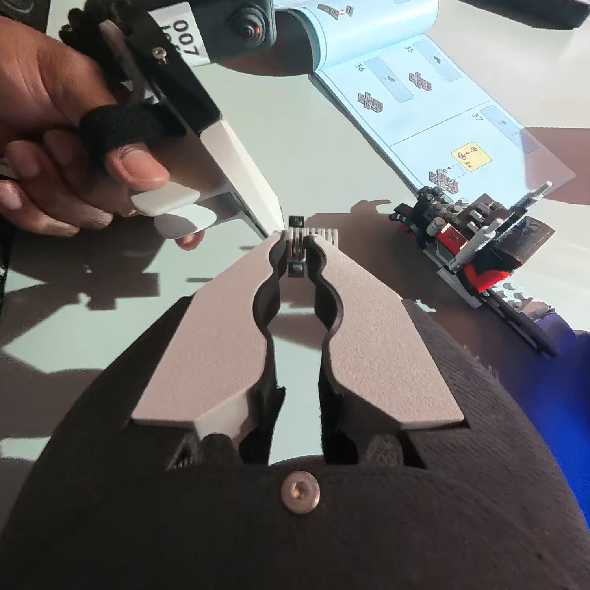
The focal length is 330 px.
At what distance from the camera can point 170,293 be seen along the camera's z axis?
20.3 centimetres

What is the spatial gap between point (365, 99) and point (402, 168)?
7.5 centimetres

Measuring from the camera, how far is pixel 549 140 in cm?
26.3

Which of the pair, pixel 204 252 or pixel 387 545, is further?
pixel 204 252

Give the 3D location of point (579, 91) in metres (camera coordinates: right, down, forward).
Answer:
(0.267, -0.193, 0.286)

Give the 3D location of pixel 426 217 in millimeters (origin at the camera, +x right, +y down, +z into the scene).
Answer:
(84, -51, 203)

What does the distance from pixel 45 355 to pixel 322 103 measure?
0.265 meters

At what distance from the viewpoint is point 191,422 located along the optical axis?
6.6 centimetres

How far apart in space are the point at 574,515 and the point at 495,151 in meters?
0.279

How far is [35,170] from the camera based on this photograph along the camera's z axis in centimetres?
15.4

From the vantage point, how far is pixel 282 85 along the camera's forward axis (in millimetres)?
267

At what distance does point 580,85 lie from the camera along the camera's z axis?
0.288 m

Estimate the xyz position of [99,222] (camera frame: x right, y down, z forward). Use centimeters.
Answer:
(-11.2, -4.3, 18.7)

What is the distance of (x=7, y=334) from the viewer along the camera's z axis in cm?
19.0

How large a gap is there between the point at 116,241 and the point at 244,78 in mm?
176

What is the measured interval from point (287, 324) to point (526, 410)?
0.480 ft

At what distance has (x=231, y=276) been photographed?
0.105 meters

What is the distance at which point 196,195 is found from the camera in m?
0.154

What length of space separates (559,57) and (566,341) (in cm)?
30.5

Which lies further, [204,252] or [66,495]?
[204,252]
